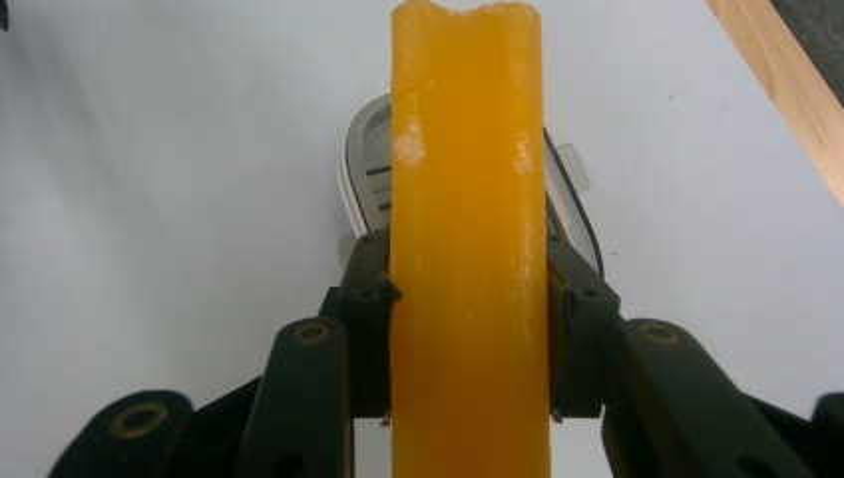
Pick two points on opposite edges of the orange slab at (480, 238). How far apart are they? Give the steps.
True size ≈ 3.0 cm
Endpoints: (390, 240), (545, 238)
Apparent size = √((545 − 390)² + (240 − 238)²) = 155 px
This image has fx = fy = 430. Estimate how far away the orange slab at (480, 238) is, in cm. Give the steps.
Depth = focal length × true size / apparent size = 430 × 3.0 / 155 = 8.3 cm
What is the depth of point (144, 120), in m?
0.229
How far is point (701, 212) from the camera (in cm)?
23.5
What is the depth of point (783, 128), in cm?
24.6
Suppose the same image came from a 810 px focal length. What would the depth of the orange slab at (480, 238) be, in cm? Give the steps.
Depth = focal length × true size / apparent size = 810 × 3.0 / 155 = 15.7 cm
